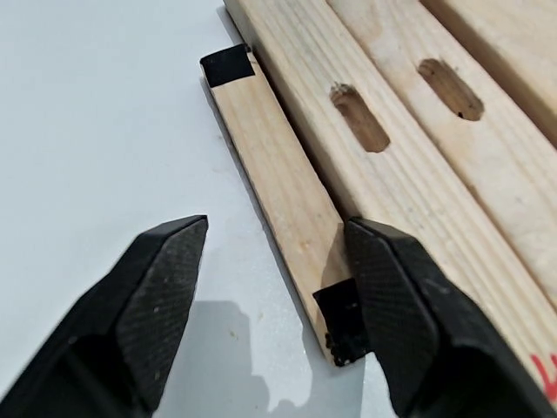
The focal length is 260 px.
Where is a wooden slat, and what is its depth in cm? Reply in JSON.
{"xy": [403, 186], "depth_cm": 9.6}
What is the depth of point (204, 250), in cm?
11.0
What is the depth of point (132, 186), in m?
0.118
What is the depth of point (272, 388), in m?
0.095
